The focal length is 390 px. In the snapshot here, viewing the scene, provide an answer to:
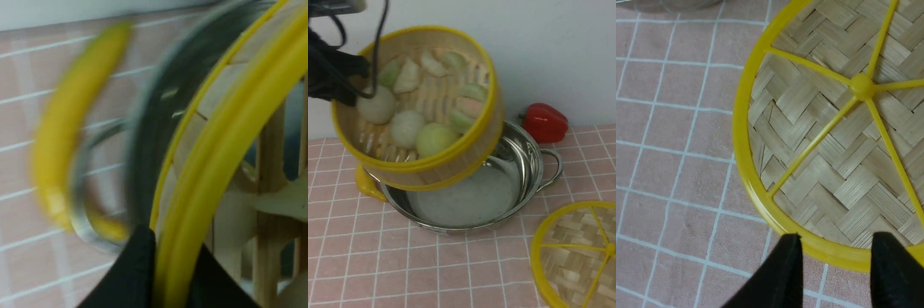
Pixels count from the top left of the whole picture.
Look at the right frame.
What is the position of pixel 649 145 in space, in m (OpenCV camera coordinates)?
(-0.107, -0.008, 0.370)

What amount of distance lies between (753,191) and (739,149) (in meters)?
0.036

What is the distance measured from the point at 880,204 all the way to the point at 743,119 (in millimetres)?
128

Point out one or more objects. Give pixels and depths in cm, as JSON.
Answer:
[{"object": "lid", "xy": [895, 128], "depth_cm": 23.6}]

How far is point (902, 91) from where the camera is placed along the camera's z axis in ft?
0.779

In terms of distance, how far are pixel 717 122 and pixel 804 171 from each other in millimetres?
107

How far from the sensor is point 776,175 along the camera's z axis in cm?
27.7

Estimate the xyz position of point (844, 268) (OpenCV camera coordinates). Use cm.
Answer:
(4.7, 7.3, 24.1)

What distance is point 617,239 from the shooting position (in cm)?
36.1

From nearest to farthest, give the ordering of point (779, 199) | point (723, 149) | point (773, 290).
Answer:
1. point (773, 290)
2. point (779, 199)
3. point (723, 149)

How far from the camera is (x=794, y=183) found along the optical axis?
0.878 feet

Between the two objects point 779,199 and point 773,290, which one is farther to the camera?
point 779,199

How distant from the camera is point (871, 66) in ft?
0.808

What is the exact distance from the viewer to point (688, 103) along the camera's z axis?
36.0 cm

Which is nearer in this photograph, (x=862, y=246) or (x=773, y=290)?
(x=773, y=290)

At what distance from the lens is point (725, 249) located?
1.004 ft

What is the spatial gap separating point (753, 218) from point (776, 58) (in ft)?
0.408

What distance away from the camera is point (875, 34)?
0.845 ft
